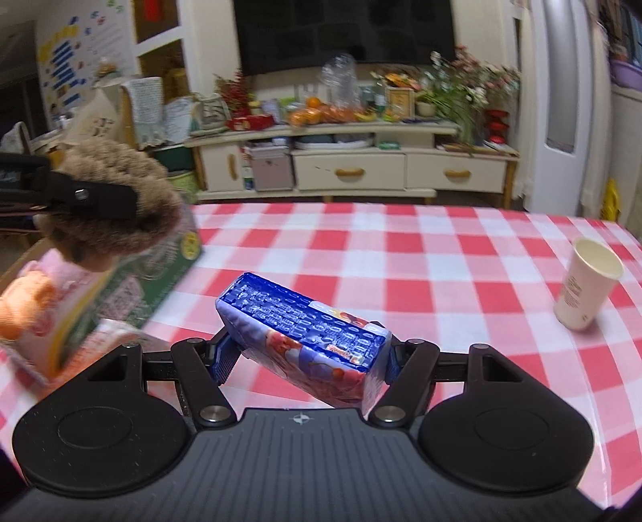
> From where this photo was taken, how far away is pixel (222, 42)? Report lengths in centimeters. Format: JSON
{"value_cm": 132.7}
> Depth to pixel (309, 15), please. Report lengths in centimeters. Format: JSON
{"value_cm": 114.4}
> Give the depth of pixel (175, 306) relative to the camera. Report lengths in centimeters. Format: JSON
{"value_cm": 32.8}
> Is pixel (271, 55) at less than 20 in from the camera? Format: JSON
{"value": false}
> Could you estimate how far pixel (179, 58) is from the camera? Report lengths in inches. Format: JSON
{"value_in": 55.4}
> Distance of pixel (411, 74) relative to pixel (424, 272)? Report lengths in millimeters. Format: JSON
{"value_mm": 1398}
